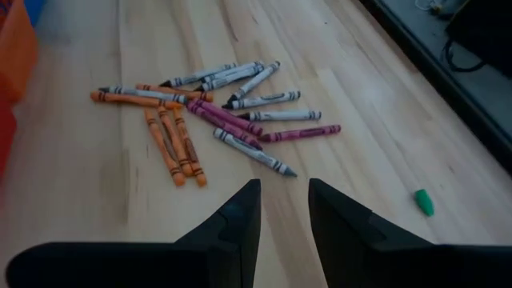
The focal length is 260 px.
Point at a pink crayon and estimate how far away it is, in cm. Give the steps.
Position in the image: (232, 129)
Edge pixels: (187, 104), (261, 146)
Size in pixels = √((261 − 187)² + (146 − 104)²) = 85 px
True size ≈ 9.0 cm
Distance from the camera = focal length × true size ÷ size in pixels = 260 × 9.0 ÷ 85 = 27.5 cm
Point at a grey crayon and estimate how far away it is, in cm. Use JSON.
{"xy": [273, 67], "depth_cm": 32.3}
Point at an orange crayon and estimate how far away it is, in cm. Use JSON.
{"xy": [178, 177], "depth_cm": 22.6}
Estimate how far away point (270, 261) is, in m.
0.203
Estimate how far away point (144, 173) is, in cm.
23.0
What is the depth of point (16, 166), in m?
0.218
